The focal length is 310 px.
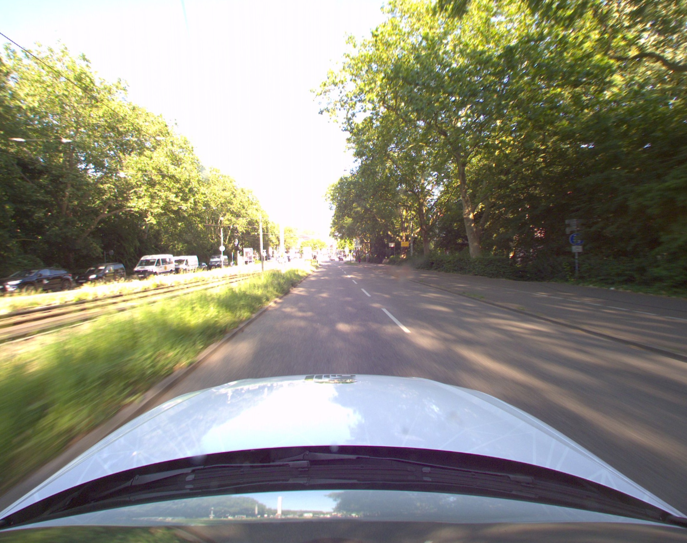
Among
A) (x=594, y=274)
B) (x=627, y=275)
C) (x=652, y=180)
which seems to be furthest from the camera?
(x=594, y=274)

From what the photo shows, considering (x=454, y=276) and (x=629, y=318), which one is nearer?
(x=629, y=318)

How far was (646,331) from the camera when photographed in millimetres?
6209

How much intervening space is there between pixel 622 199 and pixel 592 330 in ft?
24.9

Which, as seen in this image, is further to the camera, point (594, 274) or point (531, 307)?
point (594, 274)

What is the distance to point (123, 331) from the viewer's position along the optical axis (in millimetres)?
3907

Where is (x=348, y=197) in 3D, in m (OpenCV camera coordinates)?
(0.36, -7.46, 31.50)

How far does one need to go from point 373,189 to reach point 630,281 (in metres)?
17.6

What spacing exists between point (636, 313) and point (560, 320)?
1.84 metres

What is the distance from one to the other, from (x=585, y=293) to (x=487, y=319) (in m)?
5.68

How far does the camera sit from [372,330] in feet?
21.4

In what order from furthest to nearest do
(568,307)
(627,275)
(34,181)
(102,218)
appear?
(102,218)
(34,181)
(627,275)
(568,307)

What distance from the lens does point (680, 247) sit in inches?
458

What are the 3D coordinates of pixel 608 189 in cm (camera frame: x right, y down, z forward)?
(1068, -331, 1316)

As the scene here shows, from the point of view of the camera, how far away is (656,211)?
444 inches

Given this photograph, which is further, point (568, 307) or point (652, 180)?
point (652, 180)

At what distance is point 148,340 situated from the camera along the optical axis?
4.44m

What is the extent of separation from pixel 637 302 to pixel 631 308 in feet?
3.63

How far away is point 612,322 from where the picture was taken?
6.95 metres

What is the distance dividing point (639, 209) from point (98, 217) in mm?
39179

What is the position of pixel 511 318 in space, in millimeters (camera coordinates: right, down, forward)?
(4073, 1128, 7959)

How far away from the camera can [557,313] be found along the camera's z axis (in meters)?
8.08

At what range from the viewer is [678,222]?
10215mm
